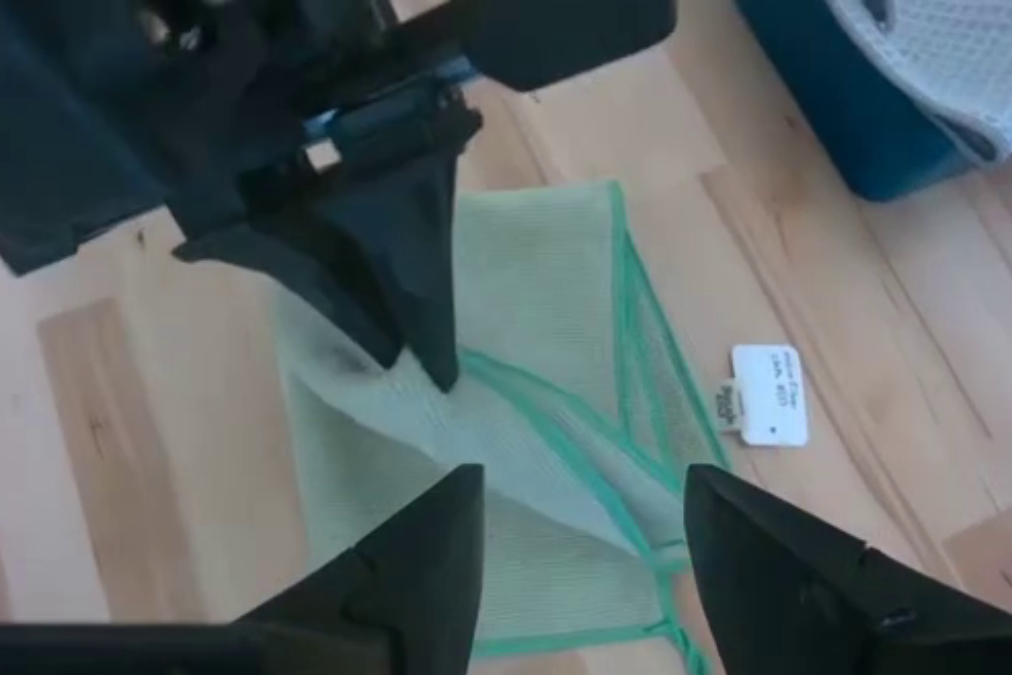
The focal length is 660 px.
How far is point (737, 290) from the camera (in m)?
0.335
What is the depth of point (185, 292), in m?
0.316
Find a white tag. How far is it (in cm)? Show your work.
Position in the image: (766, 396)
Endpoints: (762, 345), (762, 446)
Span in pixels = 446 - 345 = 101 px
Physical span: about 5.0 cm
Distance from the camera = focal length * physical span / span in pixels = 660 * 5.0 / 101 = 32.7 cm
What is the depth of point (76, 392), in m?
0.301
